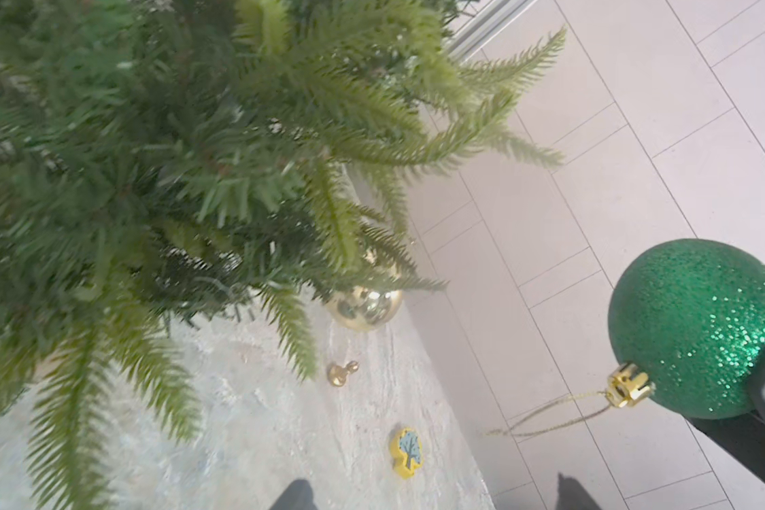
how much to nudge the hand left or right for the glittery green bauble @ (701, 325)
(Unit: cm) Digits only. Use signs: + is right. 8.2
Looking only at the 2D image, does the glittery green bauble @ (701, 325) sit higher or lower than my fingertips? higher
